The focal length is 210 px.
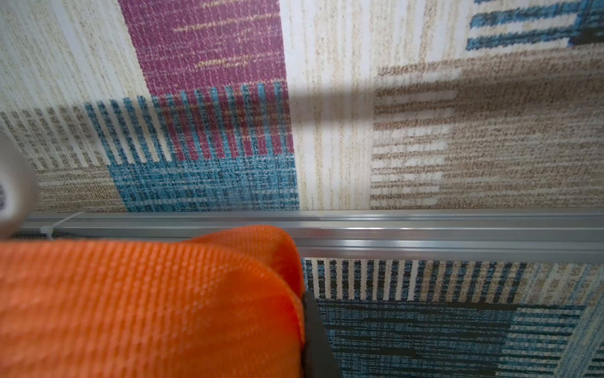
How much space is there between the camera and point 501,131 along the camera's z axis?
188 mm

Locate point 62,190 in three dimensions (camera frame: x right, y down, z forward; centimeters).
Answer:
(-28.9, 0.5, 25.9)

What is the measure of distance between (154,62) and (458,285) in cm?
39.4

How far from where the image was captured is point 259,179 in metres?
0.230

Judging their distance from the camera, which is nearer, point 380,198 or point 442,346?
point 442,346

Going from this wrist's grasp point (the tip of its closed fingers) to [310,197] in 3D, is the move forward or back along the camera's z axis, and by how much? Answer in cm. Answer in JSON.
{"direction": "forward", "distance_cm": 13.8}

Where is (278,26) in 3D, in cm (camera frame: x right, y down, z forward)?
(-1.6, -12.1, 17.1)

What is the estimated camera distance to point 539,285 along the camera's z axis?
0.246m

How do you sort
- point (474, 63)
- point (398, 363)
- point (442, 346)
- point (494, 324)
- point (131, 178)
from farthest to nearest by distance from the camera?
1. point (398, 363)
2. point (494, 324)
3. point (131, 178)
4. point (474, 63)
5. point (442, 346)

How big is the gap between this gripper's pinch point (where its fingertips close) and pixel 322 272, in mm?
190

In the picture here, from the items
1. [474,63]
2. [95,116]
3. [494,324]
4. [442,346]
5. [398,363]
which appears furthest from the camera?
[398,363]

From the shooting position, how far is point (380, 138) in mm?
200

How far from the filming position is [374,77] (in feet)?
0.589

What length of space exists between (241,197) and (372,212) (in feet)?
0.465

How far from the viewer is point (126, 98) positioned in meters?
0.206

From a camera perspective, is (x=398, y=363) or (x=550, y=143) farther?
(x=398, y=363)

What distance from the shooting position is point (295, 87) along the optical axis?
0.189 meters

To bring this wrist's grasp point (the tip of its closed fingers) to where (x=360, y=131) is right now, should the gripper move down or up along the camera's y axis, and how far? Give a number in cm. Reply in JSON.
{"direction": "up", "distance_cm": 9.9}

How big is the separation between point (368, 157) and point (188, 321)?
19.2 cm

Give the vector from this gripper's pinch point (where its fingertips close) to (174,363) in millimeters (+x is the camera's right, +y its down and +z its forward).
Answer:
(-29, -13, -46)

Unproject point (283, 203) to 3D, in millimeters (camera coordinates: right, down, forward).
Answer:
(-17, 17, 239)

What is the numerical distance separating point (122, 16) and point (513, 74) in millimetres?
326

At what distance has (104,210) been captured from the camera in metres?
0.265

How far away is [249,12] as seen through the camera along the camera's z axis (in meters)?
0.169

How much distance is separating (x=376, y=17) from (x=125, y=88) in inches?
9.14

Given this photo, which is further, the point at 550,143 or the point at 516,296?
the point at 516,296

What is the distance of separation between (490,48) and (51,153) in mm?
441
